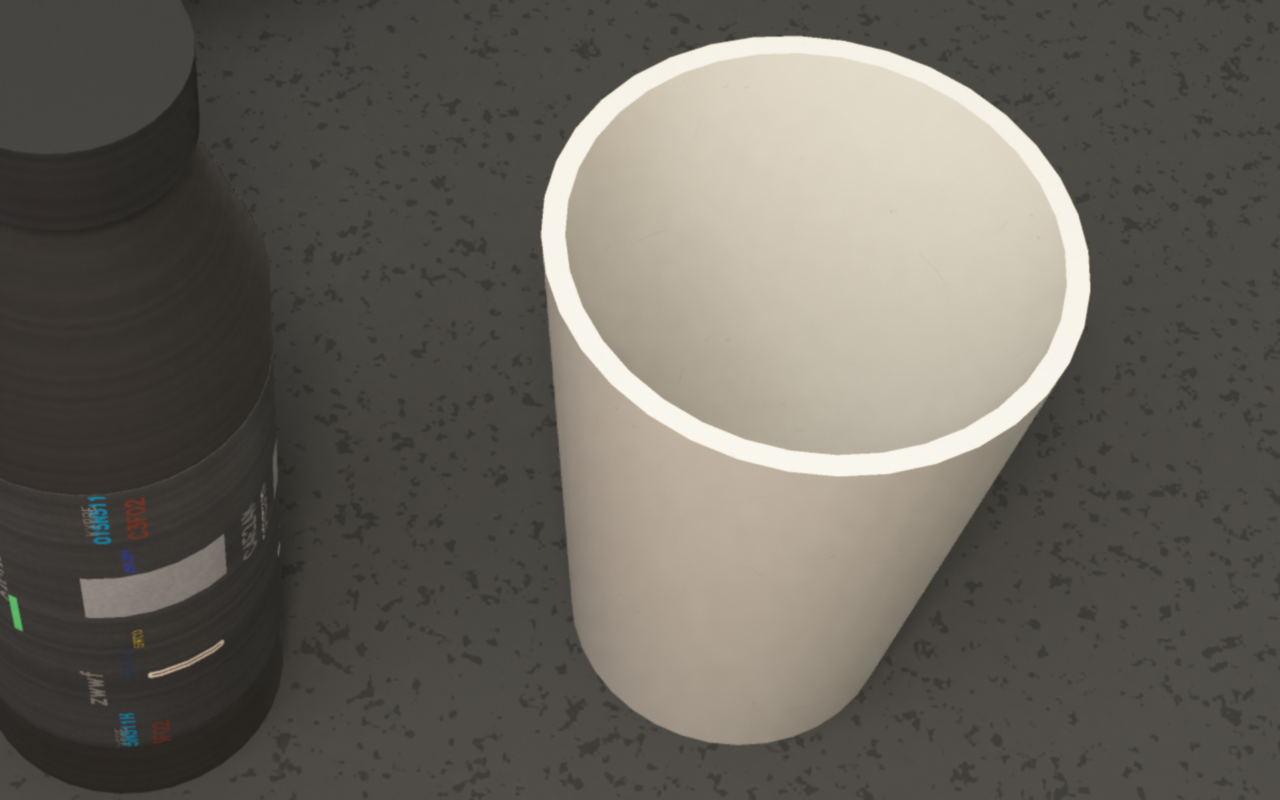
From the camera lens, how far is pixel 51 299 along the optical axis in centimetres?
29.6

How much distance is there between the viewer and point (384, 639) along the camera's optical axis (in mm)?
404

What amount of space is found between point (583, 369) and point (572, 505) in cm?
4.5

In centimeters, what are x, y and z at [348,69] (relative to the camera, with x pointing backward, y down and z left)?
(-46.8, -5.9, 5.2)

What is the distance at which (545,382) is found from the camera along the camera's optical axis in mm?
434

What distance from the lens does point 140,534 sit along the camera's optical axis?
32.8 centimetres

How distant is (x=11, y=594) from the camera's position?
343mm

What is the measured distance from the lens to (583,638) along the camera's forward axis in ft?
1.320

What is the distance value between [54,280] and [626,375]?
0.071 m

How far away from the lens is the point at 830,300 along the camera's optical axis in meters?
0.390

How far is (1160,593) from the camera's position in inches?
16.62

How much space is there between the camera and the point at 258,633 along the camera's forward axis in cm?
37.2

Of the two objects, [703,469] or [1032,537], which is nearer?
[703,469]

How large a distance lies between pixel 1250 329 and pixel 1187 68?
6.0cm

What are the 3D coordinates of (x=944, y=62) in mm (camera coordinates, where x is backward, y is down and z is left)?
(-483, -62, -56)

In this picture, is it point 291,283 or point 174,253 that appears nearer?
point 174,253

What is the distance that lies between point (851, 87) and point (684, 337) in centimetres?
5.3

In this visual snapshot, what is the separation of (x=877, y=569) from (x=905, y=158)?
0.194 ft

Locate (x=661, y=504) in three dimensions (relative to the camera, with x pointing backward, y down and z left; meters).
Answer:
(-0.338, 0.013, -0.003)

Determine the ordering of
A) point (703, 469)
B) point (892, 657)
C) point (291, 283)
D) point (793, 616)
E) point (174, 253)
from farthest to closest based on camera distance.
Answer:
1. point (291, 283)
2. point (892, 657)
3. point (793, 616)
4. point (703, 469)
5. point (174, 253)

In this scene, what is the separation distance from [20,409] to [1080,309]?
132mm

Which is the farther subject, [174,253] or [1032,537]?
[1032,537]

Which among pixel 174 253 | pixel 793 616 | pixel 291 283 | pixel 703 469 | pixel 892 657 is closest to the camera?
pixel 174 253
